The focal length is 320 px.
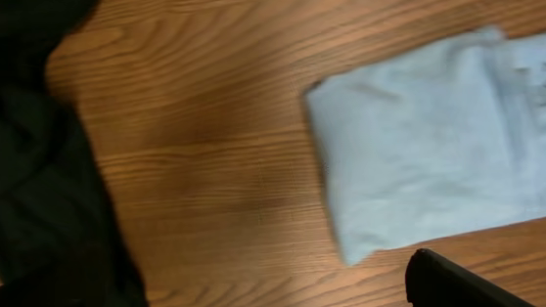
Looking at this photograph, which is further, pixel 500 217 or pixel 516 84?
pixel 500 217

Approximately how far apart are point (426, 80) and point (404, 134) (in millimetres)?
53

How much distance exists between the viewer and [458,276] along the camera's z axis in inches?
2.99

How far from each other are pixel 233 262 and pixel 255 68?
8.11 inches

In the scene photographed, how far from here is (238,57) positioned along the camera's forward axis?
29.9 centimetres

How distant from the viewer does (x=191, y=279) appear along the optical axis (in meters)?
0.352

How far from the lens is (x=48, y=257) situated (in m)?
0.307

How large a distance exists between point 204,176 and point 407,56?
22.7cm

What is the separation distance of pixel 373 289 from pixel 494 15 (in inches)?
11.51

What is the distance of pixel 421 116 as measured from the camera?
1.007 feet

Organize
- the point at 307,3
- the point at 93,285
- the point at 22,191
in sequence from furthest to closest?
the point at 22,191 → the point at 307,3 → the point at 93,285

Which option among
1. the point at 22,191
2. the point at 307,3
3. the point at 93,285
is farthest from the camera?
the point at 22,191

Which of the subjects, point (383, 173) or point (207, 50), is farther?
point (383, 173)

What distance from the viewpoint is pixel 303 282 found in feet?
1.147

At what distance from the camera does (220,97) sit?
308 millimetres

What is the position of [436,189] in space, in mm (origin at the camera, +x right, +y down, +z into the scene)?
(163, 35, 323)

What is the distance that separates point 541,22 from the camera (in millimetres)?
289

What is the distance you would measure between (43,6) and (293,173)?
0.264m

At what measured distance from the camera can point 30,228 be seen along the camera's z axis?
1.019 ft

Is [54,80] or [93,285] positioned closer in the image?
[93,285]

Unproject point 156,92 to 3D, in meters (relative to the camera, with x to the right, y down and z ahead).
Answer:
(-0.116, -0.060, 0.308)

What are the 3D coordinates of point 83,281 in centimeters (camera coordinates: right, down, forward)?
(-5.0, 3.3, 8.1)

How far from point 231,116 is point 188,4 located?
0.112 m
